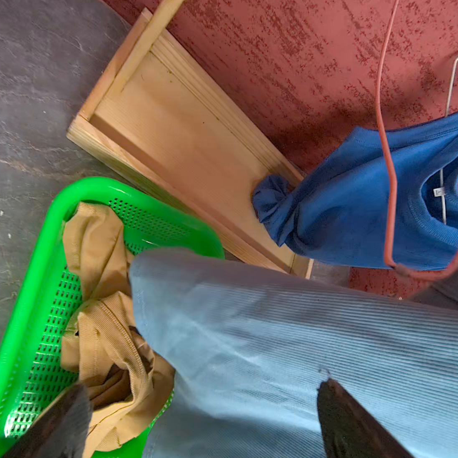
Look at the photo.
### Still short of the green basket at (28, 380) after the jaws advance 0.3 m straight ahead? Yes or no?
No

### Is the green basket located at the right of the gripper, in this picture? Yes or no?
No

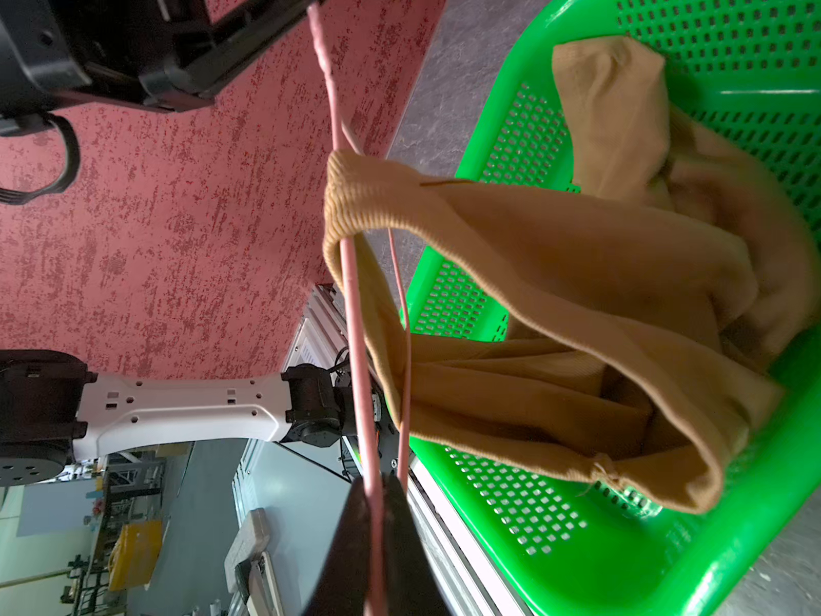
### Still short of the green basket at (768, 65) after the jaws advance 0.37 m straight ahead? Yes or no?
No

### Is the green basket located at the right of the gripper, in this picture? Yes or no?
Yes

